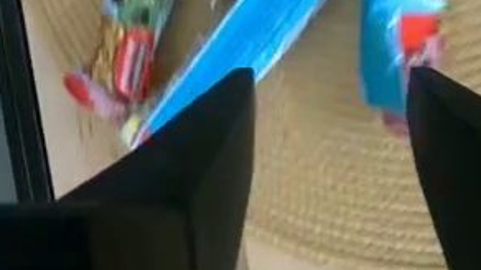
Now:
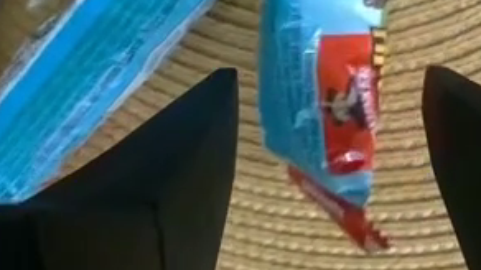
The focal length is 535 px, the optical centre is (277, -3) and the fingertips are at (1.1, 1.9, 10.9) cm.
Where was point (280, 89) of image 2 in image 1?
[374, 52]
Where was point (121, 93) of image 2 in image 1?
[267, 62]
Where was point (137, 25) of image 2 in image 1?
[277, 16]
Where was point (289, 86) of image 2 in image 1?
[380, 49]
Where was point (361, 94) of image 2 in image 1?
[431, 54]
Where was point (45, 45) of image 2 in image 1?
[215, 33]
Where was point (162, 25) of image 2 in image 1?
[293, 15]
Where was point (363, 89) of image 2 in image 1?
[432, 51]
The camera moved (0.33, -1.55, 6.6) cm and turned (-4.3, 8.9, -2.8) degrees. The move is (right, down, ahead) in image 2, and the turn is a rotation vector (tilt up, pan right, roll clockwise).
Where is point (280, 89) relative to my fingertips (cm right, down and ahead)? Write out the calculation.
Same point in image 1: (374, 52)
Lens distortion: small
Without the rotation = (374, 52) rotated by (4.3, -8.9, 2.8) degrees = (288, 14)
Parallax in y = 14 - 89 = -75 px
Pixels from centre = 14 - (-3) = 17 px
Depth = (focal length * move down - pixels from centre * move ahead) / parallax = (535 * (-1.55) - 17 * 6.6) / (-75) = (-829.25 - 112.2) / (-75) = -941.45 / (-75) = 12.6 cm
Right of the camera = (x - centre x) * depth / focal length = (280 - 277) * 12.6 / 535 = 0.1 cm
Down from the camera = (y - centre y) * depth / focal length = (89 - (-3)) * 12.6 / 535 = 2.2 cm
From the fingertips = (right, down, depth) - fingertips = (0.1, 2.2, 12.6) - (1.1, 1.9, 10.9) = (-1.0, 0.3, 1.7) cm
Would the fingertips close on that exact spot? maybe
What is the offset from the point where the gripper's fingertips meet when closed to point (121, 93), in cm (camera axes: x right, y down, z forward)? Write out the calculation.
Same point in image 1: (267, 62)
Lens distortion: small
Without the rotation = (267, 62) rotated by (4.3, -8.9, 2.8) degrees = (181, 20)
Parallax in y = 20 - 93 = -73 px
Pixels from centre = 20 - (-3) = 23 px
Depth = (focal length * move down - pixels from centre * move ahead) / parallax = (535 * (-1.55) - 23 * 6.6) / (-73) = (-829.25 - 151.8) / (-73) = -981.05 / (-73) = 13.4 cm
Right of the camera = (x - centre x) * depth / focal length = (121 - 277) * 13.4 / 535 = -3.9 cm
Down from the camera = (y - centre y) * depth / focal length = (93 - (-3)) * 13.4 / 535 = 2.4 cm
From the fingertips = (right, down, depth) - fingertips = (-3.9, 2.4, 13.4) - (1.1, 1.9, 10.9) = (-5.0, 0.5, 2.5) cm
Would the fingertips close on that exact spot? no
